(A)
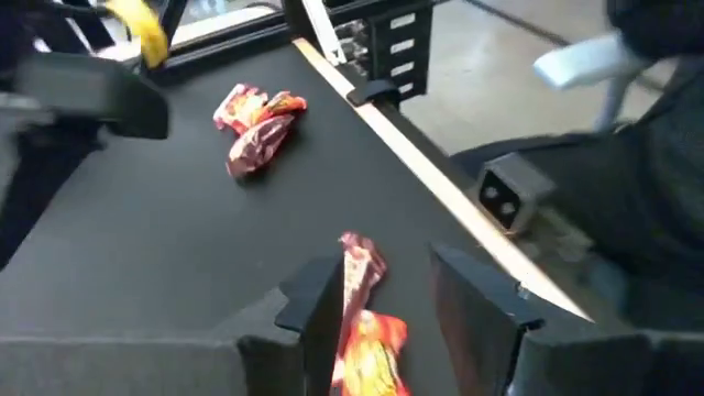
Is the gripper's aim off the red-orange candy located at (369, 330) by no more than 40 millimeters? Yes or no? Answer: no
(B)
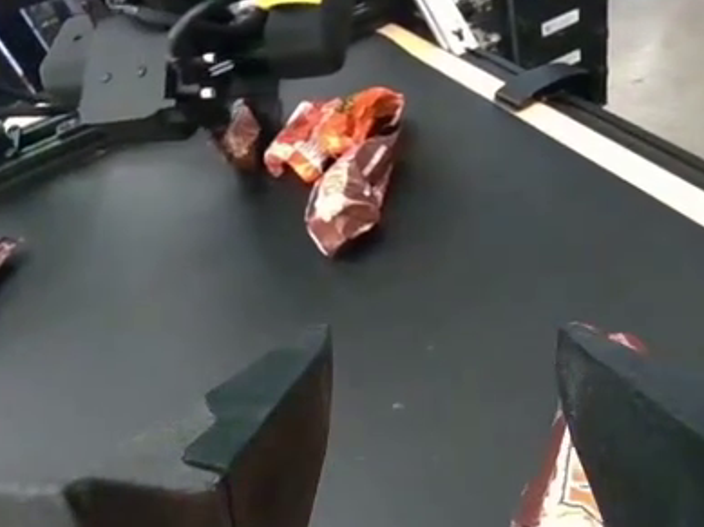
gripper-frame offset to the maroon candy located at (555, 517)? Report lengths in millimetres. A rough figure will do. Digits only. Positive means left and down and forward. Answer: [-37, 77, 41]
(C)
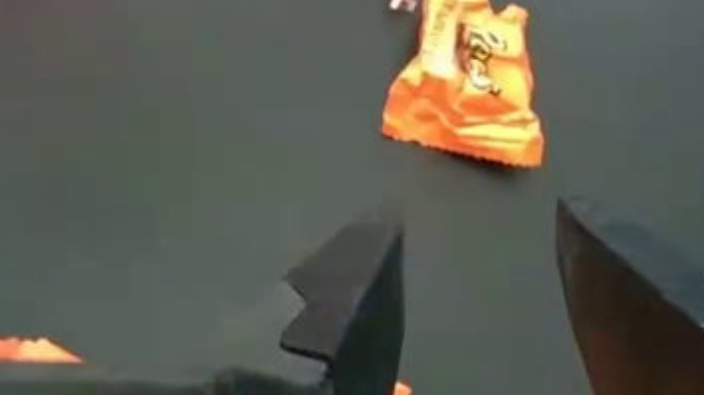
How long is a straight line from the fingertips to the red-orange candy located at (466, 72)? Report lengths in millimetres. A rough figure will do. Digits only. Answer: 103
